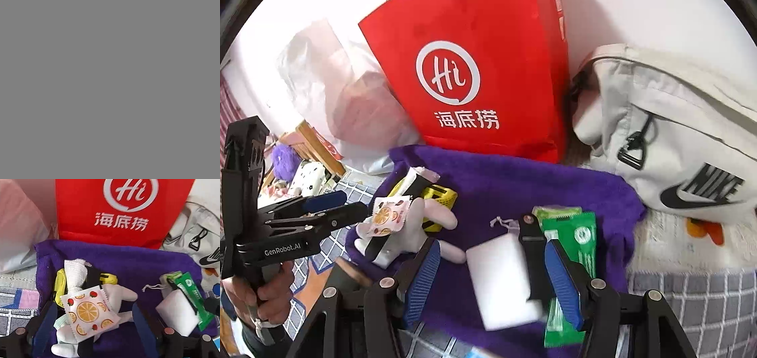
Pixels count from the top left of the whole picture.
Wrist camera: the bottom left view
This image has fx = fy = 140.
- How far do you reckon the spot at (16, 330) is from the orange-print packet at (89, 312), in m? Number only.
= 0.105
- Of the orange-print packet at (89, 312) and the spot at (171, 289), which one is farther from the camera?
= spot at (171, 289)
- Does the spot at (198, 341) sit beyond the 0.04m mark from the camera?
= yes
